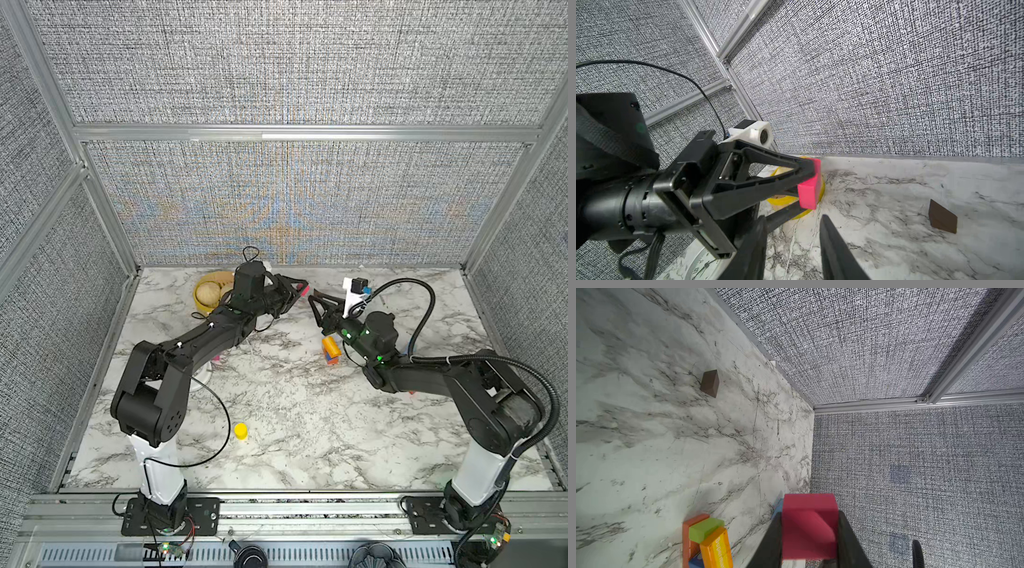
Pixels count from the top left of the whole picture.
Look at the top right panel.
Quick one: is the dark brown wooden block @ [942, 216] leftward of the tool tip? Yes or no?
No.
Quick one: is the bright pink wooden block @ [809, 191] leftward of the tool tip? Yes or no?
No.
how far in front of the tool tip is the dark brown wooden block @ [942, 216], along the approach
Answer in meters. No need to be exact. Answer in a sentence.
The approach depth from the fingertips to the dark brown wooden block @ [942, 216] is about 0.09 m.
